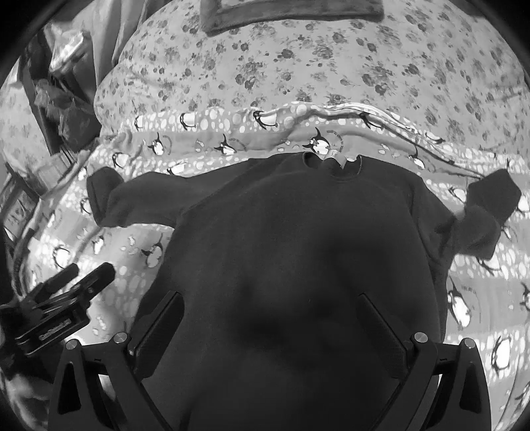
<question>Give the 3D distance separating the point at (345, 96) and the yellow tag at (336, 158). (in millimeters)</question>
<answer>150 mm</answer>
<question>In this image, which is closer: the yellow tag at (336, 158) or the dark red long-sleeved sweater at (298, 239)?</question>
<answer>The dark red long-sleeved sweater</answer>
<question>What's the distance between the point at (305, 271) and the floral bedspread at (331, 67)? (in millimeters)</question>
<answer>374 mm</answer>
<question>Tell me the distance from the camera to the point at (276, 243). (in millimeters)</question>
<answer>206 mm</answer>
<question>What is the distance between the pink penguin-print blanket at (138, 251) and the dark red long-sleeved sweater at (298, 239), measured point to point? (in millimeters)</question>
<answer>232 mm</answer>
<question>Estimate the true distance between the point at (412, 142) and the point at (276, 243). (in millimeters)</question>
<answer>315 mm</answer>
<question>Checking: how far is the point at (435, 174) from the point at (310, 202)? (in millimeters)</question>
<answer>276 mm</answer>
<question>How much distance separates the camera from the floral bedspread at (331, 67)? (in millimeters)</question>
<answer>275 mm</answer>
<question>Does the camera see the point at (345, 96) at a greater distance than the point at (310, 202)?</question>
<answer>Yes</answer>
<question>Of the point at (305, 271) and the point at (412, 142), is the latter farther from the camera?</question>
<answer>Yes</answer>
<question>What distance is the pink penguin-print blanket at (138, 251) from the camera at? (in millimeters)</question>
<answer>263 mm</answer>
